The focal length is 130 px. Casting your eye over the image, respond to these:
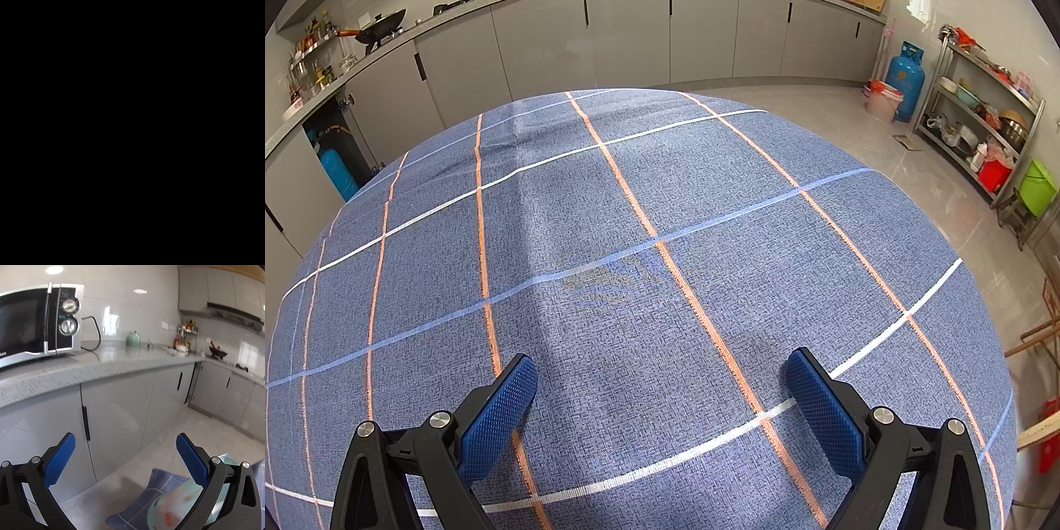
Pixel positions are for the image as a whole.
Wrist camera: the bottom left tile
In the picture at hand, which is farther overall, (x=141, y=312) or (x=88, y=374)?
(x=141, y=312)

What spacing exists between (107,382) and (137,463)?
2.491 feet

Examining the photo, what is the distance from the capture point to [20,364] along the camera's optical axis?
0.288 meters

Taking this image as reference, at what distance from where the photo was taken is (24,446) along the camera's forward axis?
242mm

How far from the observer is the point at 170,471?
850mm

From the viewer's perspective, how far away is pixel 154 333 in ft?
4.598

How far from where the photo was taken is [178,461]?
3.093 ft

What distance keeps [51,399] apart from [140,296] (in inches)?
51.86

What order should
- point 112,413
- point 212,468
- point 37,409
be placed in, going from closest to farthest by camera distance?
point 212,468
point 37,409
point 112,413

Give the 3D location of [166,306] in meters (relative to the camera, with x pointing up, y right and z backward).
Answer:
(1.277, 0.503, -1.375)

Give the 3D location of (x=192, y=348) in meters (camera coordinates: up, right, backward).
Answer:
(0.893, 1.102, -1.975)

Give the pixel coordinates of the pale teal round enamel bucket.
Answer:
(178, 507)

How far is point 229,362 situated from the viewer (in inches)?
63.40

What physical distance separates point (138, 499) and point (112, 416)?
0.387 m

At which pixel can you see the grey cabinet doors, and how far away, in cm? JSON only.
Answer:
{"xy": [117, 420], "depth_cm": 53.2}

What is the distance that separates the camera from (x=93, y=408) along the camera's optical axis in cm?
40.8

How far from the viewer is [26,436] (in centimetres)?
24.4

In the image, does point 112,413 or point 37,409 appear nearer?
point 37,409

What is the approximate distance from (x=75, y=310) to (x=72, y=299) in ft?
0.151

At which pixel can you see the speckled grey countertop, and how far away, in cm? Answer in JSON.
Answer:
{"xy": [84, 370], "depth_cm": 30.1}
